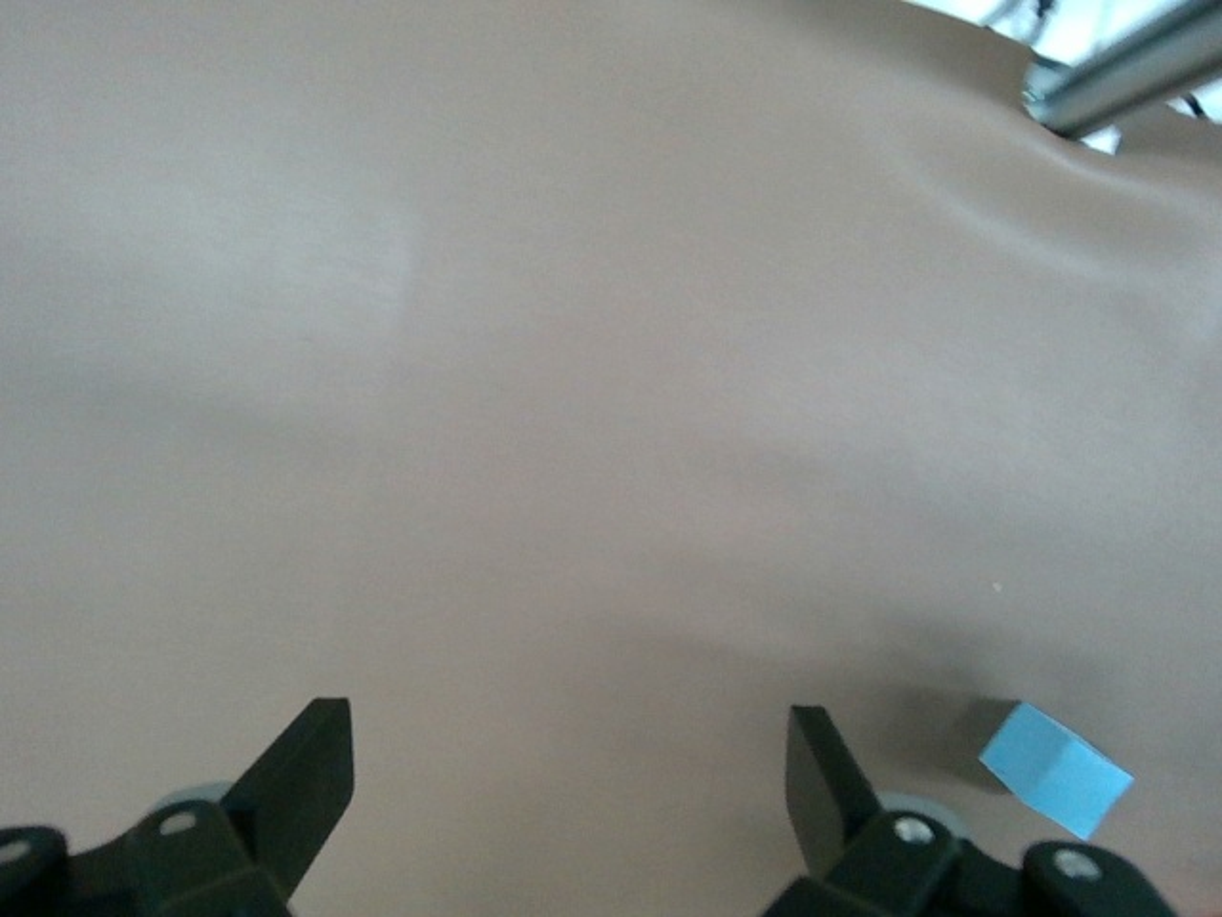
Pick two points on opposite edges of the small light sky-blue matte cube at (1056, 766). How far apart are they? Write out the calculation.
Actual size ≈ 6.0 cm
Opposite edges: (1028, 805), (1078, 738)
Apparent size = √((1078 - 1028)² + (805 - 738)²) = 84 px
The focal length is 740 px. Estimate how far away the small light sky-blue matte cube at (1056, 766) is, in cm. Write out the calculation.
Depth = focal length × actual size / apparent size = 740 × 6.0 / 84 = 52.9 cm
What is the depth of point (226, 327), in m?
0.516
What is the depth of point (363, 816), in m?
0.570
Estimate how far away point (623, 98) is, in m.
0.508
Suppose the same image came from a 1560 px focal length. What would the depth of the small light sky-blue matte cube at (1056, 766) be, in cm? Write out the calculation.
Depth = focal length × actual size / apparent size = 1560 × 6.0 / 84 = 111.4 cm
